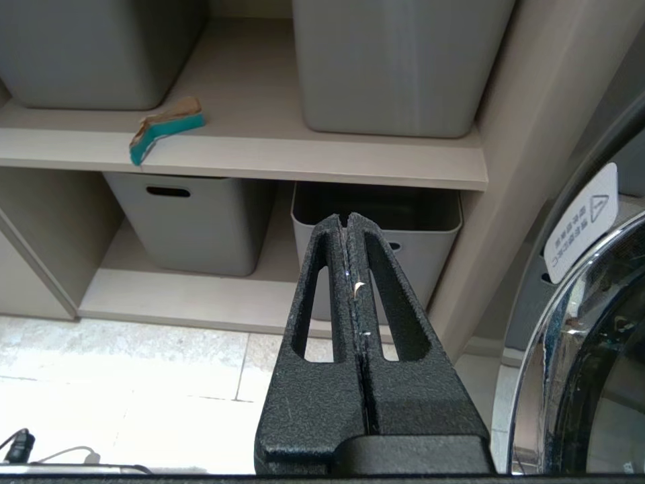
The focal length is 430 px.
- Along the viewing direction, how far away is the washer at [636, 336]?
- 28.5 cm
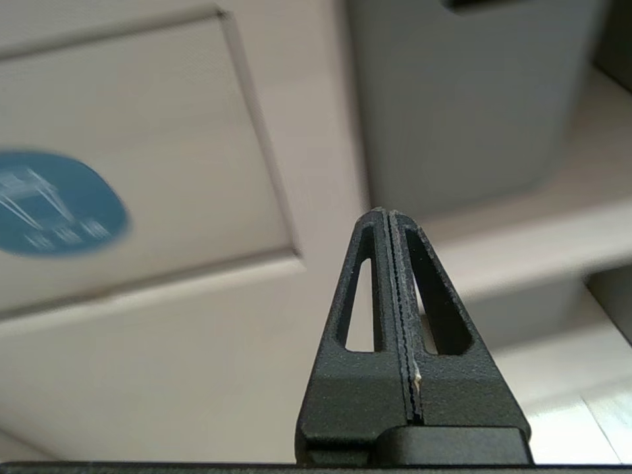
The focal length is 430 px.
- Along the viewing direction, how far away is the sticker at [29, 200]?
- 29.1 cm
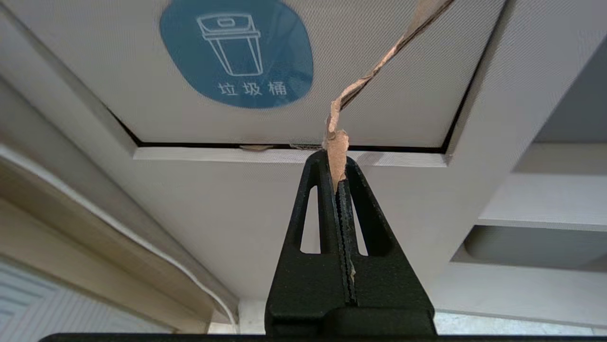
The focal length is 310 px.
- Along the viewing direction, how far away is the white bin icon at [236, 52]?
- 20.2 cm
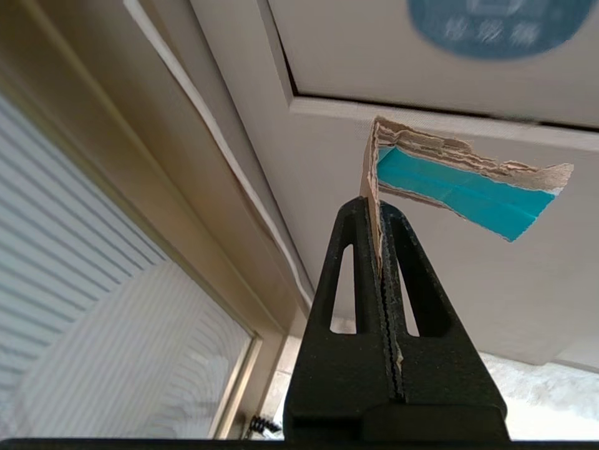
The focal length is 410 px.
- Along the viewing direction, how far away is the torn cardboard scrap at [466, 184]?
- 11.1 cm
